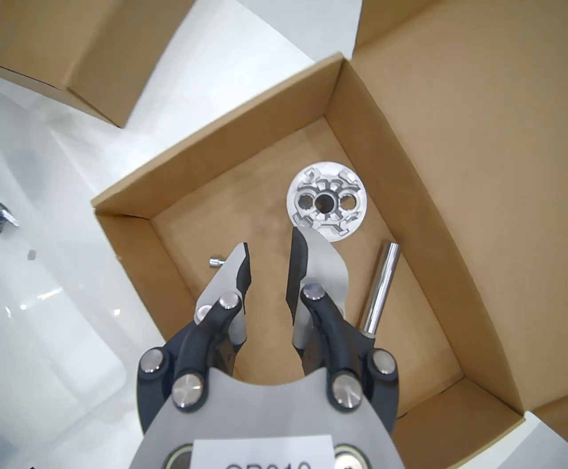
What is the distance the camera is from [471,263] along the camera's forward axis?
0.142 metres

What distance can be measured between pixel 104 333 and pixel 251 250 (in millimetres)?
179

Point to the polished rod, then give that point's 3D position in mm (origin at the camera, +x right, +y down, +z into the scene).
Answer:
(381,287), at (95, 54, 196)

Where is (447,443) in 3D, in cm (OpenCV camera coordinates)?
(14.1, 17.7, 15.7)

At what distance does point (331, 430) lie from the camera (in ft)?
0.160

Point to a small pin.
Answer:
[214, 262]

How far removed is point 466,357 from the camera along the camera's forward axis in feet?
0.605

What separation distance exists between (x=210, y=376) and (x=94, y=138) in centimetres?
27.2

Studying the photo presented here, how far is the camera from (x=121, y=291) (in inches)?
8.44

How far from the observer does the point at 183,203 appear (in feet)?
0.693

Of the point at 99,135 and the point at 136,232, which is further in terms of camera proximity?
the point at 99,135

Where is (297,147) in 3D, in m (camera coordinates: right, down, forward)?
(0.018, -0.082, 0.209)

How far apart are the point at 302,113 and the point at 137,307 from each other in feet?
0.812

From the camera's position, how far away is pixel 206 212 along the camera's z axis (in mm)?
212

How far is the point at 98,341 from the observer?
0.215 meters

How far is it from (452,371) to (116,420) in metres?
0.361

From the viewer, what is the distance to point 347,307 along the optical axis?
0.692 ft

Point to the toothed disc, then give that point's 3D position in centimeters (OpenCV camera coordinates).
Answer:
[326,202], at (3.4, -2.0, 15.6)

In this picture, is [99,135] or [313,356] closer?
[313,356]

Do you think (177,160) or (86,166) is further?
(86,166)
